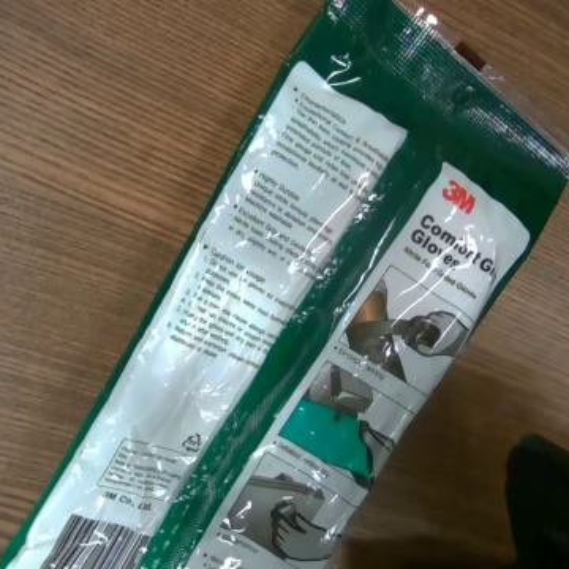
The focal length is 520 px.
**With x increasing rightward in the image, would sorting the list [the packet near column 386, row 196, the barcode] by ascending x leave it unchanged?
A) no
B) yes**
A

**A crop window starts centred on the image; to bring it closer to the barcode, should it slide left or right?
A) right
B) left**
B

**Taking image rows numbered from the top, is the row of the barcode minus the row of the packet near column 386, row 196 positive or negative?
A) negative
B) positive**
B

